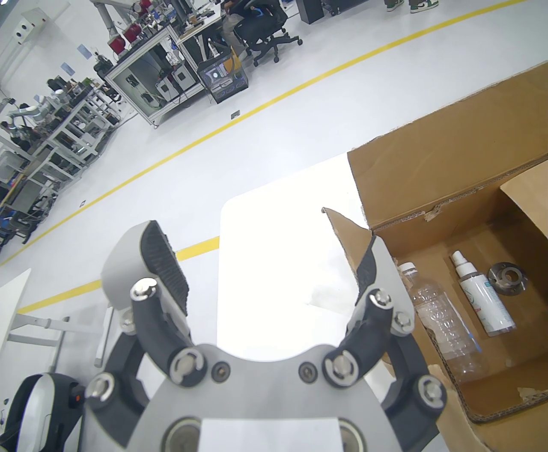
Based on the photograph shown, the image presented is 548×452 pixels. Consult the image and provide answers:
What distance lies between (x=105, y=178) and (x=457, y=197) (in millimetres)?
4006

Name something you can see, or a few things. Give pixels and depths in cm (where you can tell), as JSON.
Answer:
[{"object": "flange", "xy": [507, 278]}, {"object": "spray bottle", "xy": [479, 295], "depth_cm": 29.8}]

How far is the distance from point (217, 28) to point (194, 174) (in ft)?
6.358

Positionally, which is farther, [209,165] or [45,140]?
[45,140]

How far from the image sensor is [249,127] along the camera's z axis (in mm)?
2026

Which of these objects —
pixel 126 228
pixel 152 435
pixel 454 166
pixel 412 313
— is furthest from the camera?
pixel 126 228

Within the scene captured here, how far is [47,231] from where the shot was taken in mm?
3173

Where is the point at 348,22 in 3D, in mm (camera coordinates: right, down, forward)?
(997, -2536, 2329)

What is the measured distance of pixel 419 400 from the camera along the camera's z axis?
0.061 metres

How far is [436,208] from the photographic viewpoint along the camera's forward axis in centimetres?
28.0

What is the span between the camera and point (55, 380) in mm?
1171

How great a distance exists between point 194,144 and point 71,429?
258.3 cm

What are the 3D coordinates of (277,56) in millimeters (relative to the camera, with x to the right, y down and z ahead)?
(127, -2150, 2473)

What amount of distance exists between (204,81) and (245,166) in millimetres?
1515

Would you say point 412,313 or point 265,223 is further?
point 265,223

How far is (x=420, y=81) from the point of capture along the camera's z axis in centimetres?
143.5

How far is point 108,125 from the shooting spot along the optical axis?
13.566ft

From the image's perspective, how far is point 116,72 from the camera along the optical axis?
8.296ft
